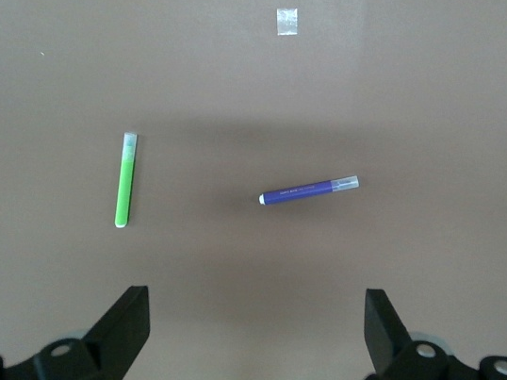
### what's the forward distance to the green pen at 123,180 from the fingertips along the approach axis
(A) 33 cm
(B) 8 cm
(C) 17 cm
(A) 33 cm

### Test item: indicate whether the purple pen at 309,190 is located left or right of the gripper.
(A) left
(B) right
(B) right

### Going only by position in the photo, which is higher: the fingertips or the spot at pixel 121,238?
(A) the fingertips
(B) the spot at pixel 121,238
(B) the spot at pixel 121,238

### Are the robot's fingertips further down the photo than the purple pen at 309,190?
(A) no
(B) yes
(B) yes

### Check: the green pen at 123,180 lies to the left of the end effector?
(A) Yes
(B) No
(A) Yes

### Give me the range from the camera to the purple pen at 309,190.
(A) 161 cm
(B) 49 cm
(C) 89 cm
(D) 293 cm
(B) 49 cm

